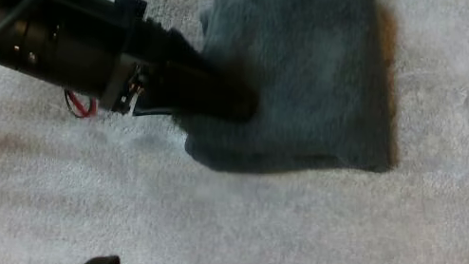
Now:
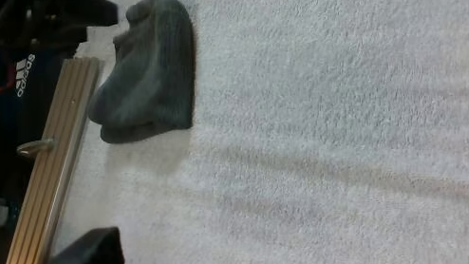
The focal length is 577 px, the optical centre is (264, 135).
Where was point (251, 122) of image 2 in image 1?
[32, 108]
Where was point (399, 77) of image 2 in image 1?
hidden
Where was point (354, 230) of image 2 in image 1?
[142, 219]
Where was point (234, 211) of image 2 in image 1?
[12, 206]
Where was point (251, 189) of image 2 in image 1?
[31, 181]
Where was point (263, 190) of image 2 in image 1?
[45, 182]
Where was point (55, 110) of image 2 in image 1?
out of view
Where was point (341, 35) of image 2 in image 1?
hidden
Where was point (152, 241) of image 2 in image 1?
out of view
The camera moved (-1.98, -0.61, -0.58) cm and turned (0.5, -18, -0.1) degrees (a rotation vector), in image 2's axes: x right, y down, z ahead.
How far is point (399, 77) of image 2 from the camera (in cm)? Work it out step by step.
Same point in image 1: hidden, so can't triangulate
Estimated depth ≈ 40.1 cm
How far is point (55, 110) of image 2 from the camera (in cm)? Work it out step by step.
Same point in image 1: out of view, so can't triangulate
Estimated depth ≈ 73.9 cm
